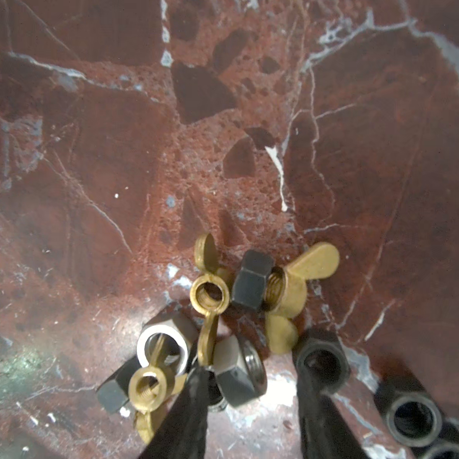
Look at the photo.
> If you walked around to the far side and faced the camera, would the silver hex nut located at (163, 341) be on your right or left relative to the grey hex nut located at (239, 377)?
right
> Wedging a spacer between the silver hex nut located at (163, 341) and the grey hex nut located at (239, 377), should it be placed just left or right of the silver hex nut located at (163, 341) in the image?
right
